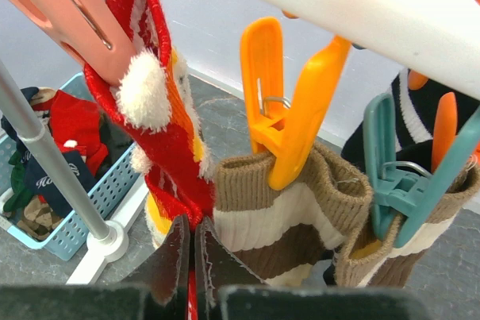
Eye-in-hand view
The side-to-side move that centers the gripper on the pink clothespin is 0.031 m to the left.
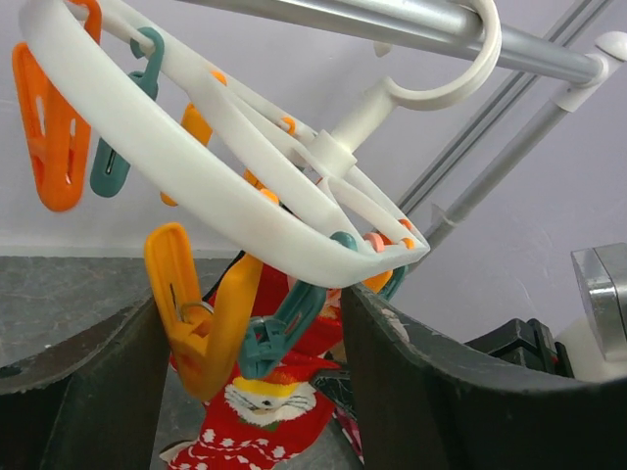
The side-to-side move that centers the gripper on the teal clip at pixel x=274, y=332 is 0.006 m to the right.
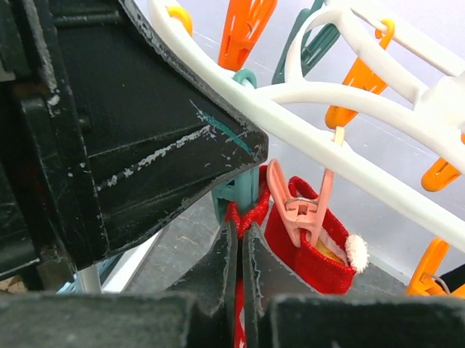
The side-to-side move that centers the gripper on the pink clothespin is 0.028 m to the right.
